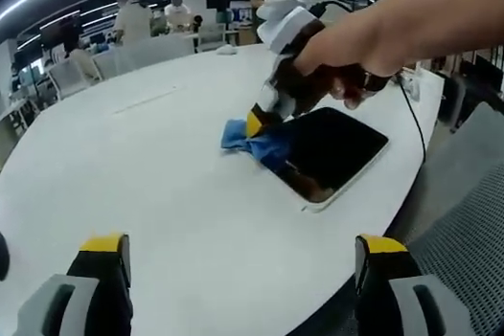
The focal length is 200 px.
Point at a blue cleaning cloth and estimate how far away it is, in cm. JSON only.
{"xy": [268, 148], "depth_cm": 26.9}
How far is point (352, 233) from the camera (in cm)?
19.0
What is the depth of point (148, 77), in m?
0.838
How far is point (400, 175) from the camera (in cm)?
24.2
